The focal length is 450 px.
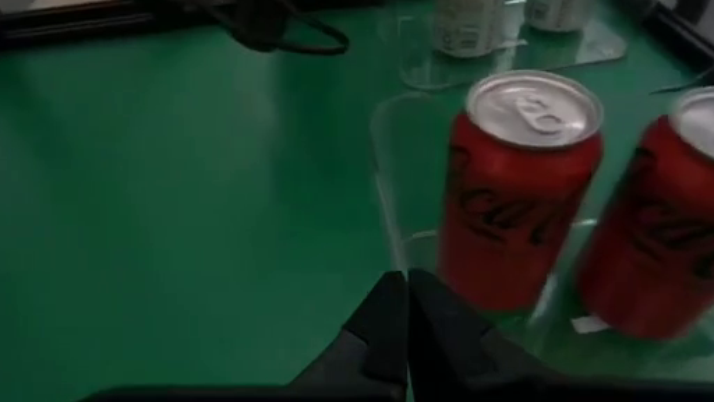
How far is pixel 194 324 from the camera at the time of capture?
0.888 feet

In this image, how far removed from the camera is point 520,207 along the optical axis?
7.51 inches

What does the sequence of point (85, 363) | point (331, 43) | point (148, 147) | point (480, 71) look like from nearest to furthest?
point (85, 363)
point (148, 147)
point (480, 71)
point (331, 43)

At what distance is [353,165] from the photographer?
0.36m

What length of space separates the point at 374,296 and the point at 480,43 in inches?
16.51

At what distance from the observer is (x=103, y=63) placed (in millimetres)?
496

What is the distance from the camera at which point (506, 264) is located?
8.69 inches

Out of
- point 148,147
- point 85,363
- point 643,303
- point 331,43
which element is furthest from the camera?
point 331,43

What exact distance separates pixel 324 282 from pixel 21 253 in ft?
0.72

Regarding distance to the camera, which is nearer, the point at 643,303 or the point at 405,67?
the point at 643,303

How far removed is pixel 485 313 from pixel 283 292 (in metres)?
0.12

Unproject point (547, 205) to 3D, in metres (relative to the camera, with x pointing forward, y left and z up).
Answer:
(0.189, -0.078, -0.002)

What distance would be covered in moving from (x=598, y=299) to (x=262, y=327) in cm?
18.8

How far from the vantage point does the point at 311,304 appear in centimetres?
27.6

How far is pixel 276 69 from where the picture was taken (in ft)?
1.52

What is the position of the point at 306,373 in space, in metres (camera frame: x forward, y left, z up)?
(0.063, 0.007, -0.024)

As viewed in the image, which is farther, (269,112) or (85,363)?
(269,112)

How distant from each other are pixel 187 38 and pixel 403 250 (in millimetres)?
385

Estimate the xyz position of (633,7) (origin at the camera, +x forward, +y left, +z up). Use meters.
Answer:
(0.487, -0.292, 0.204)

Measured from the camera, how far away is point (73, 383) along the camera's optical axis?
0.816ft

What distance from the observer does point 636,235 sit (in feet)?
0.67

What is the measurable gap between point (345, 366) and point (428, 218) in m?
0.26

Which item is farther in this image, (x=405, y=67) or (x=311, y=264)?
(x=405, y=67)
